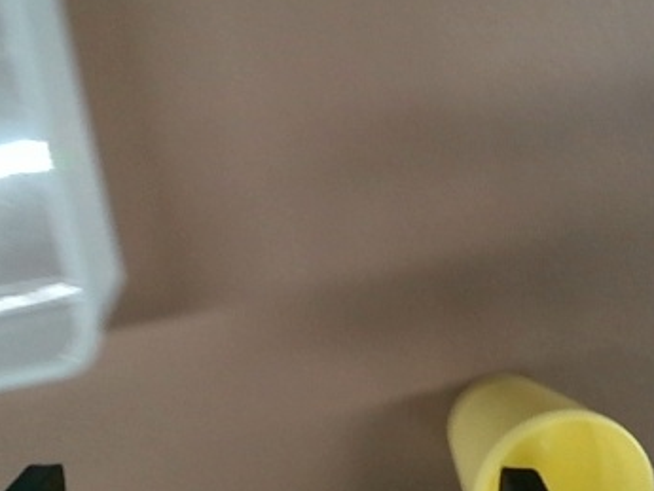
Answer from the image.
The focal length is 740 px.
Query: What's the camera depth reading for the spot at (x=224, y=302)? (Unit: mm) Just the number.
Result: 358
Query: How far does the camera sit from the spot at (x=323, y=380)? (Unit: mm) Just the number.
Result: 368
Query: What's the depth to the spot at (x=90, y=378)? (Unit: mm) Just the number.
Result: 359
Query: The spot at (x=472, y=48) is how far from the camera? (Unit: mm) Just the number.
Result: 350
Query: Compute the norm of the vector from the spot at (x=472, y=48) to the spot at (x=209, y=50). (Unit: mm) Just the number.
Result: 125
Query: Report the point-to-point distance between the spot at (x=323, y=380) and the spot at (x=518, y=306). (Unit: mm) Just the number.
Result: 105
